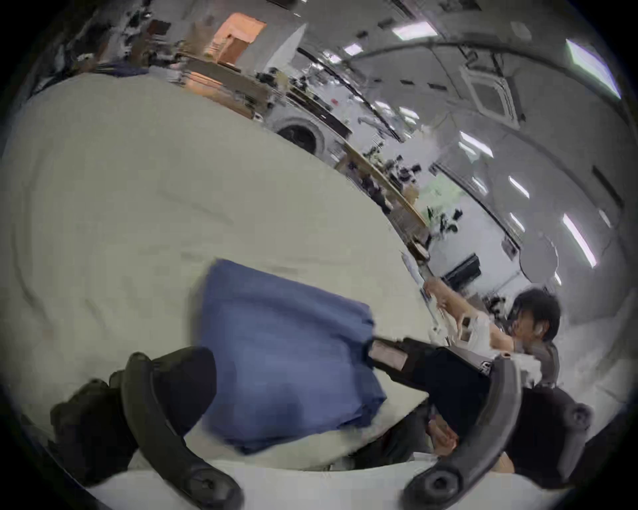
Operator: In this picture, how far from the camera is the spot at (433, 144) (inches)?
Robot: 204.6 in
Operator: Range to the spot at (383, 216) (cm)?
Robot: 113.7 cm
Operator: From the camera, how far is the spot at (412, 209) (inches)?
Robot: 74.9 in
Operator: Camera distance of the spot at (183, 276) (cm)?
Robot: 16.4 cm
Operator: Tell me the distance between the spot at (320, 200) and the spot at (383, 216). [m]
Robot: 0.701 m
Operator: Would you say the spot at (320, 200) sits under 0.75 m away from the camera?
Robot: yes
